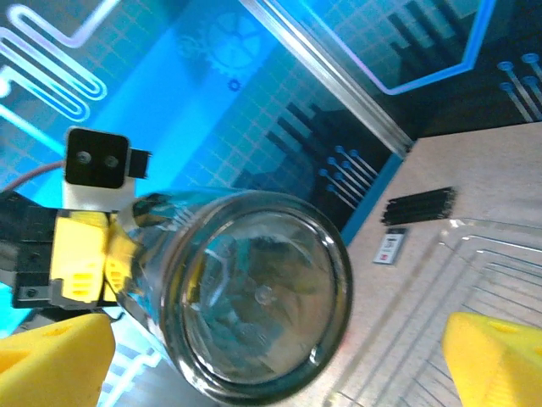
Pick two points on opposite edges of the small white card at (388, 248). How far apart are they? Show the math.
True span ≈ 8.1 cm
Edge pixels: (382, 264), (398, 228)
Span in pixels = √((398 - 382)² + (264 - 228)²) = 39 px
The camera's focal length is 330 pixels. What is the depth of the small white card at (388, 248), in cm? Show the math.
Distance from the camera = focal length · true span / span in pixels = 330 · 8.1 / 39 = 68.5 cm
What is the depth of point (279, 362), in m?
0.104
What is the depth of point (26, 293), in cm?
21.4
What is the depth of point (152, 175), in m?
0.694
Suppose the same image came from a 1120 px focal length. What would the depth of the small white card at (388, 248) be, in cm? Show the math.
Distance from the camera = focal length · true span / span in pixels = 1120 · 8.1 / 39 = 232.6 cm
